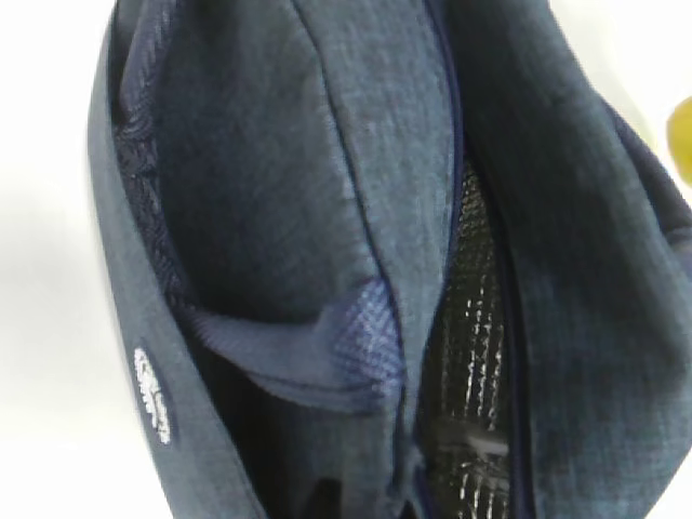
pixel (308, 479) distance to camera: 12 cm.
